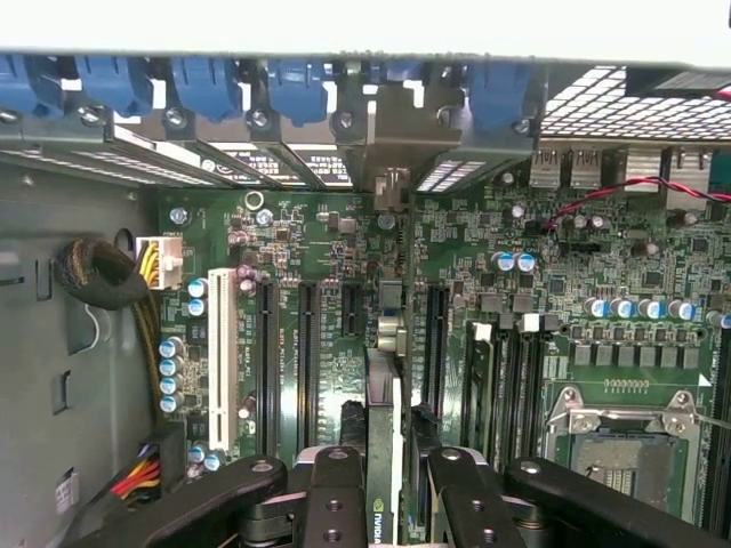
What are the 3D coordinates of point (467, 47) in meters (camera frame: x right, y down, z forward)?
(0.014, -0.033, 0.063)

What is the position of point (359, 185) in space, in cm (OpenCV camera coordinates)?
(-0.2, -4.2, 20.0)

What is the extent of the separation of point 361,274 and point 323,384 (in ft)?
0.188

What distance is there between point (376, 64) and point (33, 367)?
148mm

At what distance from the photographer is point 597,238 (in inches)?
8.38

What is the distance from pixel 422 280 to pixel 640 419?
12.7cm

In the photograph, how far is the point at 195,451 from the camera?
8.69 inches

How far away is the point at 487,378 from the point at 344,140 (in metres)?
0.149

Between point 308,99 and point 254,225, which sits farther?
point 254,225

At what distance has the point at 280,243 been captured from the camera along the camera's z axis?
0.216 meters

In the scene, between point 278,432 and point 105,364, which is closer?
point 105,364

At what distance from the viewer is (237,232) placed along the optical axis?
214 millimetres

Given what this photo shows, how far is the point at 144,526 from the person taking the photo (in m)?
0.078

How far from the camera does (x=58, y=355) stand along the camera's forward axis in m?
0.162

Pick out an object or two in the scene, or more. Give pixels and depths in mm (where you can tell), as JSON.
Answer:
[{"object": "blue retaining clips", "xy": [303, 93], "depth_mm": 93}, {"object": "gpu", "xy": [385, 457]}, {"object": "white expansion connector", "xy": [218, 360], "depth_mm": 210}, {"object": "square silver processor socket", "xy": [623, 440], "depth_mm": 219}]

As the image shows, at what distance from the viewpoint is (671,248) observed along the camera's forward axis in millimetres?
213

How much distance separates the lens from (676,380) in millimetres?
218

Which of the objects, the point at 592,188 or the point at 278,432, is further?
the point at 278,432
